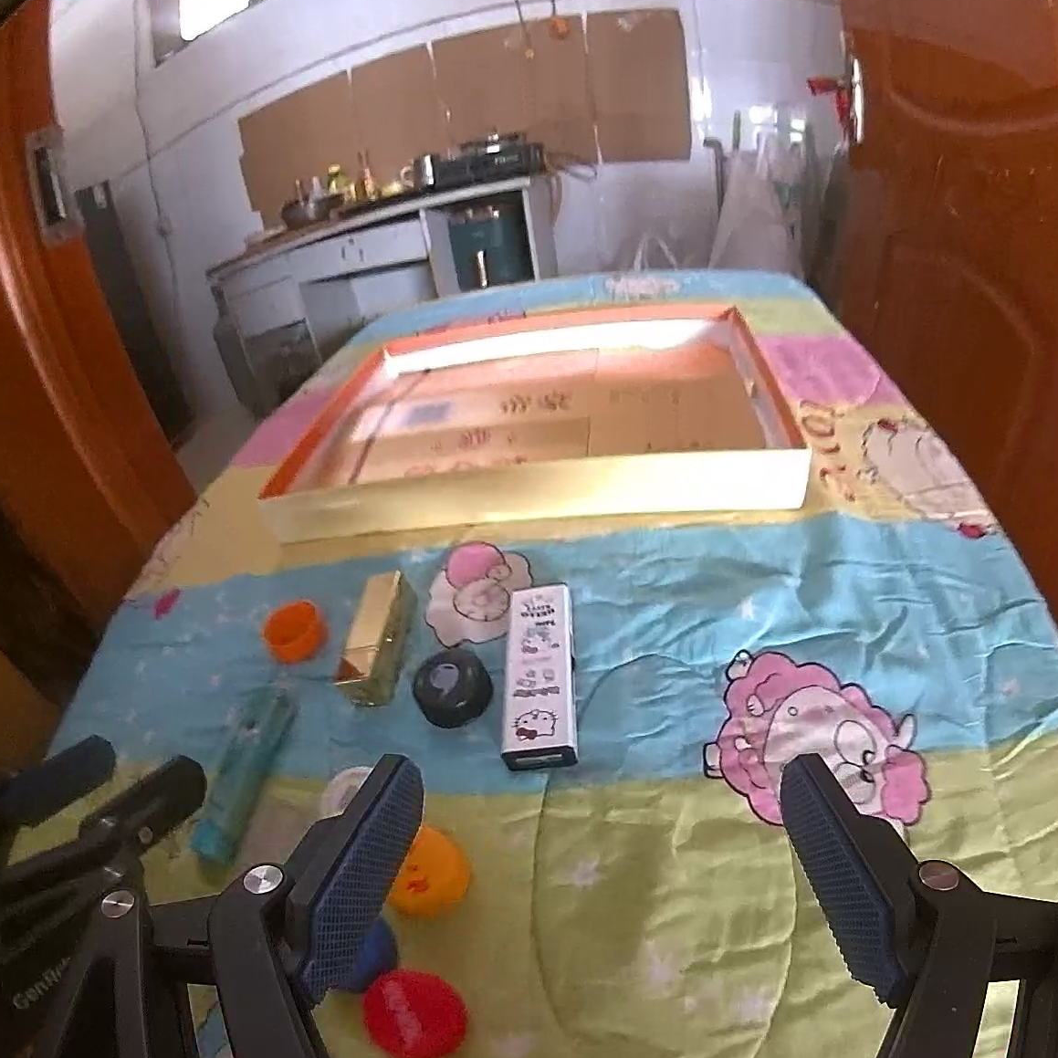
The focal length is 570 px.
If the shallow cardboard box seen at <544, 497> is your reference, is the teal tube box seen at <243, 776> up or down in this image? down
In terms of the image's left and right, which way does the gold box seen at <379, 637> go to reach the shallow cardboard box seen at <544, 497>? right
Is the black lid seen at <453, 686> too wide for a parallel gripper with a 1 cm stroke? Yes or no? yes
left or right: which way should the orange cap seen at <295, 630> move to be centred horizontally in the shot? right
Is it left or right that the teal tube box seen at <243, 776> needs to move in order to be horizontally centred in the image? right
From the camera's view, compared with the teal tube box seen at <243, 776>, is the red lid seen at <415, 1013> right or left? right
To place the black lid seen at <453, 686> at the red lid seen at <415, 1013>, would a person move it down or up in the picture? down
